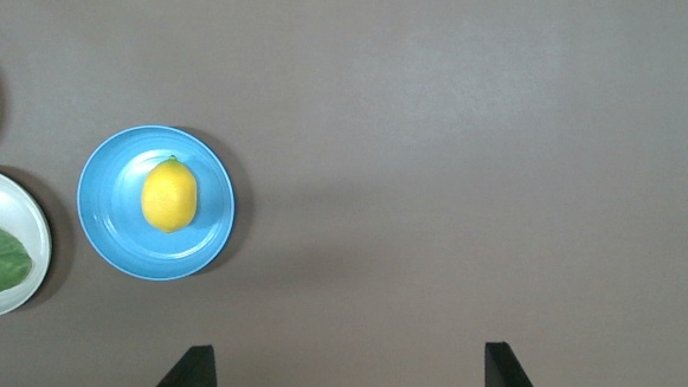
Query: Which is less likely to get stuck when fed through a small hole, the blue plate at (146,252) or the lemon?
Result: the lemon
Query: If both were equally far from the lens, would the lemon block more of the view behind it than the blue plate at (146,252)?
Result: no
